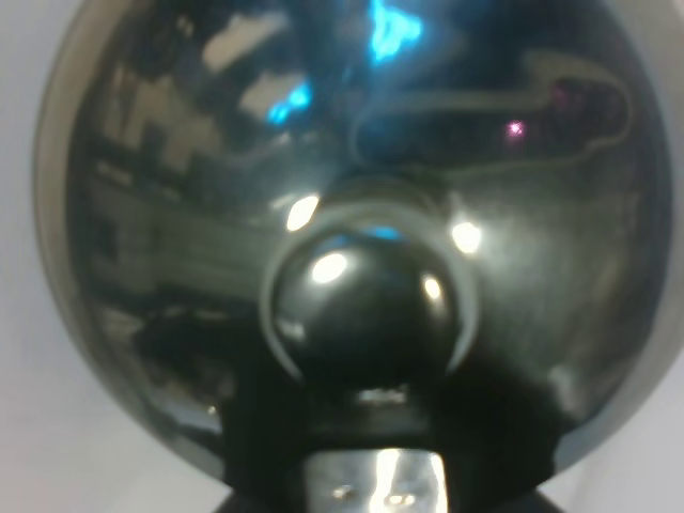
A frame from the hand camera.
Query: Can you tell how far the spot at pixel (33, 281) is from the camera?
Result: about 6.5 inches
